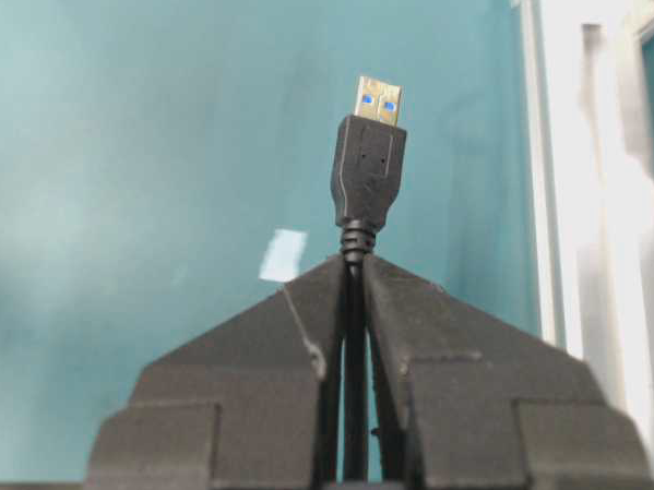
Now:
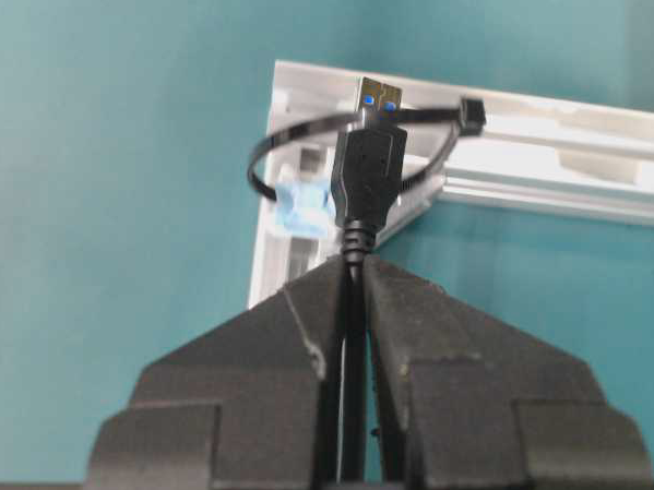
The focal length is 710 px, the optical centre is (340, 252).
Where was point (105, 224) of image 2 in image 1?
[380, 52]
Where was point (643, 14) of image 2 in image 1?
out of view
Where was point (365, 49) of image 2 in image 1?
out of view
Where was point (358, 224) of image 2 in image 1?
moved
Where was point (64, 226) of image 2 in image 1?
[345, 56]
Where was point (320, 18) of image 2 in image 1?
out of view
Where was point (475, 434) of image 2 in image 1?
on the gripper
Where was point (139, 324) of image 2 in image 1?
[427, 132]
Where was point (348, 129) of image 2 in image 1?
moved
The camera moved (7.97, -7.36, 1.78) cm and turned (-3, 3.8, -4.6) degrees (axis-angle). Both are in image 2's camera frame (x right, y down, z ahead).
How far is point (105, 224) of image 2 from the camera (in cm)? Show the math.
In image 1: (380, 52)
Lens distortion: small
Corrected for the turn = (380, 52) rotated by (3, -3.8, 4.6) degrees = (351, 14)
Parallax in x = 351 − 105 = 246 px
Pixels from centre = 351 − 340 = 11 px
Depth = (focal length × move right − pixels from centre × move ahead) / parallax = (710 × 7.97 − 11 × 1.78) / 246 = (5658.7 − 19.58) / 246 = 5639.12 / 246 = 22.9 cm
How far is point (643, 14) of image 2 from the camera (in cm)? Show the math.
In image 1: out of view, so can't triangulate
Estimated depth ≈ 27.9 cm
